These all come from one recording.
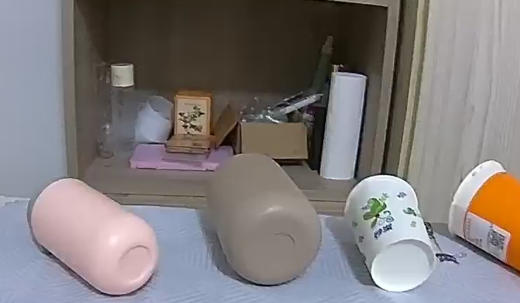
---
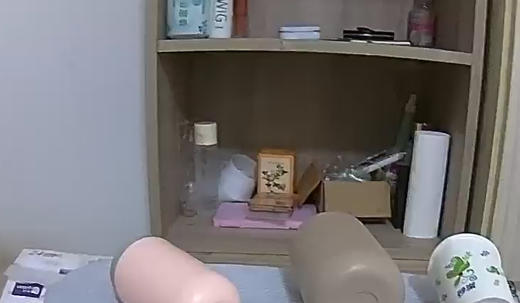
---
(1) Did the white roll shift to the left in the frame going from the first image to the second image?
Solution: no
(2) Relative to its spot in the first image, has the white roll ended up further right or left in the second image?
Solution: right
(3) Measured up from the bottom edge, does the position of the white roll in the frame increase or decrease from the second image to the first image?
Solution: increase
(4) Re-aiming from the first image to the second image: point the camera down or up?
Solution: up
